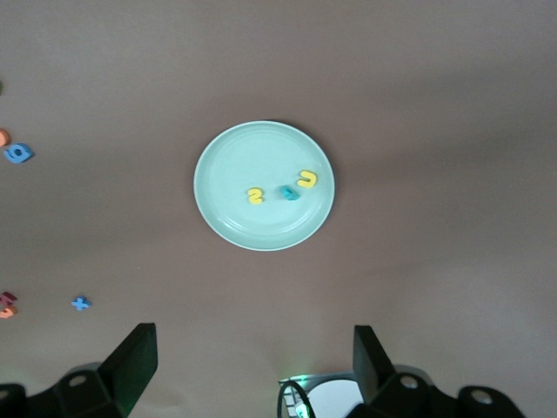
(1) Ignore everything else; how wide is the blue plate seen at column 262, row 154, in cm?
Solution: 20
